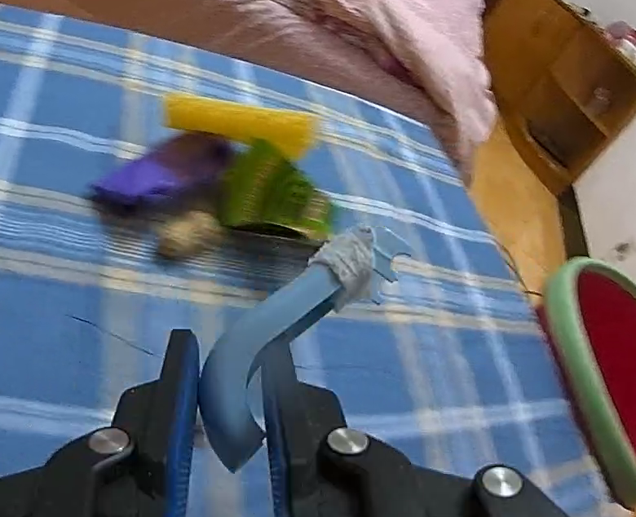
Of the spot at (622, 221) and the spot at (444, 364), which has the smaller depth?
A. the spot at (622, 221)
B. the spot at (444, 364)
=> B.
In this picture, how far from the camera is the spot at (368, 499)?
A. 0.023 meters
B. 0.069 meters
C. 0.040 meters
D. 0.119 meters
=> B.
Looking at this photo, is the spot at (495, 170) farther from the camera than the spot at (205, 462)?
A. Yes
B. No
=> A.
